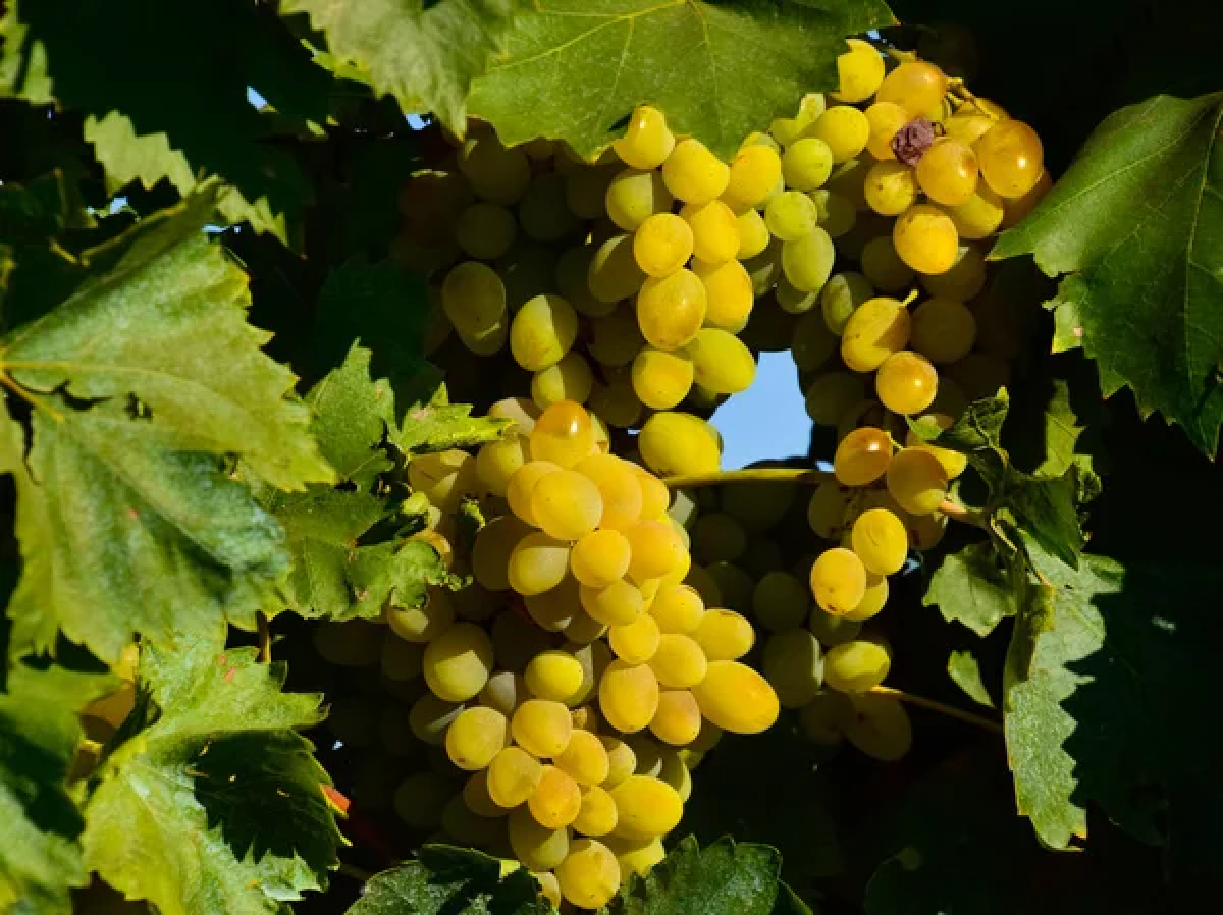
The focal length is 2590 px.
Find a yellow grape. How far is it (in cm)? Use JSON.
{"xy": [736, 697], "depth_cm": 70.0}
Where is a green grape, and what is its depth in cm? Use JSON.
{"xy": [679, 445], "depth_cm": 71.3}
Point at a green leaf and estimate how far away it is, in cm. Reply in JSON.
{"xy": [975, 587], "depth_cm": 72.7}
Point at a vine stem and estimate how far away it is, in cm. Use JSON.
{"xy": [938, 708], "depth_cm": 74.8}
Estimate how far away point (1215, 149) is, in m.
0.714
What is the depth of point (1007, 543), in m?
0.710
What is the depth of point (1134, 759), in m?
0.723
